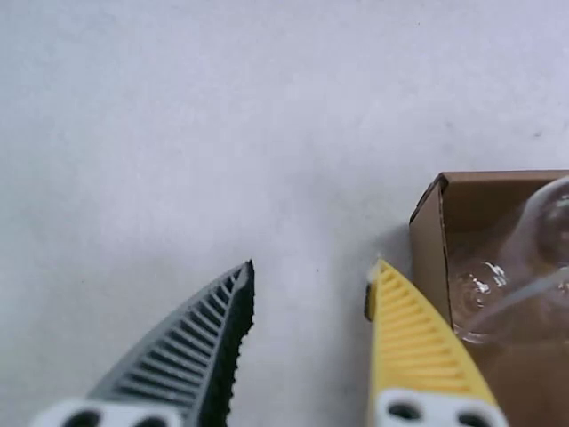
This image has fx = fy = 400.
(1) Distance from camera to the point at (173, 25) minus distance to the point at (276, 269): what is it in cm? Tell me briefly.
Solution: Around 4.8 centimetres, I think.
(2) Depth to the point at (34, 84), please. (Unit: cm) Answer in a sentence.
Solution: It's about 23.4 centimetres away.
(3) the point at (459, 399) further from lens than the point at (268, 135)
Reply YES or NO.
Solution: NO
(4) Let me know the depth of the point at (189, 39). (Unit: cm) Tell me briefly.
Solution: About 24.2 centimetres from the camera.
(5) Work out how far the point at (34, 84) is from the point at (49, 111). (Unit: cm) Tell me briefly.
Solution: Roughly 2.1 centimetres in a straight line.
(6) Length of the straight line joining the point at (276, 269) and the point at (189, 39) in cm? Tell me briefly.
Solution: ~14.7 centimetres
